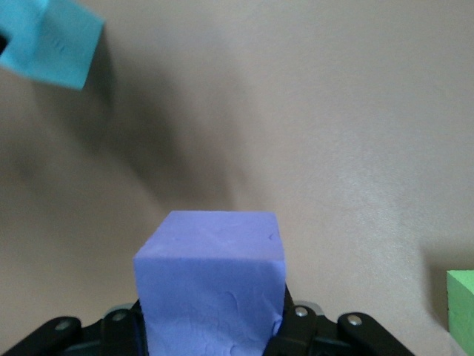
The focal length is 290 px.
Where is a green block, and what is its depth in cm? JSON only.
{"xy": [460, 279], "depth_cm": 22.4}
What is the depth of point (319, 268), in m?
0.25
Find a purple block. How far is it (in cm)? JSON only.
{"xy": [209, 270], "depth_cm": 10.8}
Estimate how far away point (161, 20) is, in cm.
23.5
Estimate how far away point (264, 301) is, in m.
0.11
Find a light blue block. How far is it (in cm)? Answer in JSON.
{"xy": [53, 35], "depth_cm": 19.7}
